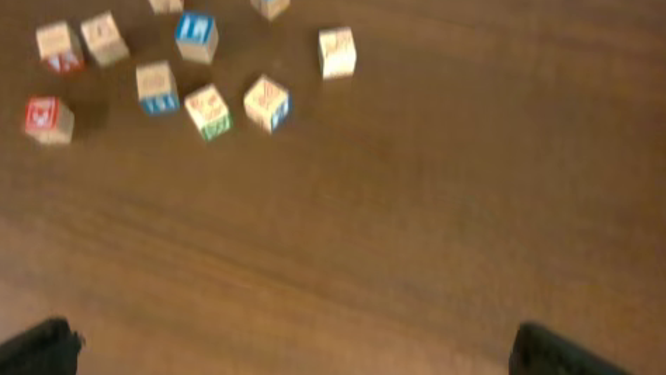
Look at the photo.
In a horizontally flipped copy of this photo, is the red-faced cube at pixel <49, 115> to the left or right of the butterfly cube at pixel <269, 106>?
right
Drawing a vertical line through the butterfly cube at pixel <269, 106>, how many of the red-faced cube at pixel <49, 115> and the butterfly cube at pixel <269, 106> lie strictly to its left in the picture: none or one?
one
